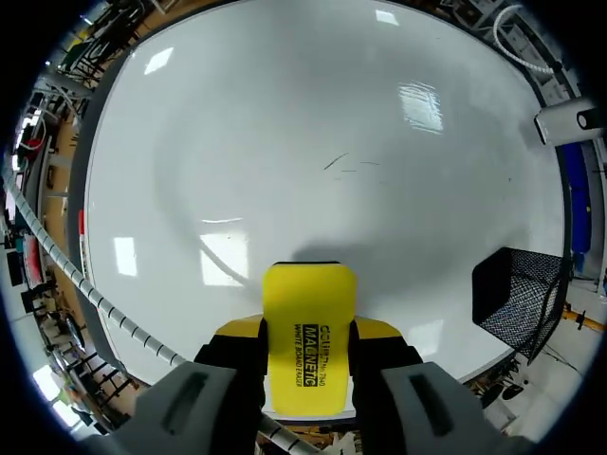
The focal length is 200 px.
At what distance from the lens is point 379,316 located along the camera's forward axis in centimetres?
14.8

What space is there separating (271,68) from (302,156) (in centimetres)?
10.2

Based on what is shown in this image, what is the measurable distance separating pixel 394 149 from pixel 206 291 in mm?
196

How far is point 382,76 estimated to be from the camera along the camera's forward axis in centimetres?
13.8

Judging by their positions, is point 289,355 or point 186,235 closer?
point 289,355

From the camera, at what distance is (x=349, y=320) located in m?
0.09

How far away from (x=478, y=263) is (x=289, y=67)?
26.5cm

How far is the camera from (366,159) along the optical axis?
0.14 meters

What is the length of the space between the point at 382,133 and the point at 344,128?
32mm

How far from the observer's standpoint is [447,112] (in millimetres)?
139

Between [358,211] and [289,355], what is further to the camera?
[358,211]

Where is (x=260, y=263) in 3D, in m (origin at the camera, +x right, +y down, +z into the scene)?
(-0.037, 0.024, 0.148)

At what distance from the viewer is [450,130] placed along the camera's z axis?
14.0 cm

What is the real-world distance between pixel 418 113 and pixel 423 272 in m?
0.14

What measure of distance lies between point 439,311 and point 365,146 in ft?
0.53

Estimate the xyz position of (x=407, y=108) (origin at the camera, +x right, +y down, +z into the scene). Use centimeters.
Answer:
(9.0, -11.2, 14.0)

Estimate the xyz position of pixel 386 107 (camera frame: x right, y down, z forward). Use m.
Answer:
(0.068, -0.109, 0.140)

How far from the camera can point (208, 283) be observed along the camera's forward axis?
14.9cm

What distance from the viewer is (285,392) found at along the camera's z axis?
87 millimetres

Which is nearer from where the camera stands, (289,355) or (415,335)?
(289,355)

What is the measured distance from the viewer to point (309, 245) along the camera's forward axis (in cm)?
14.7
